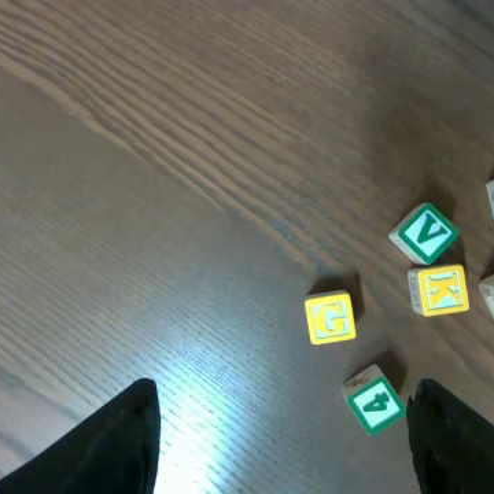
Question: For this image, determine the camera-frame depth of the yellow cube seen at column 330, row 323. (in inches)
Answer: 11.6 inches from the camera.

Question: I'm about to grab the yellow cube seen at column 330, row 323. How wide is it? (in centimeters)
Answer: It's about 3.0 centimeters across.

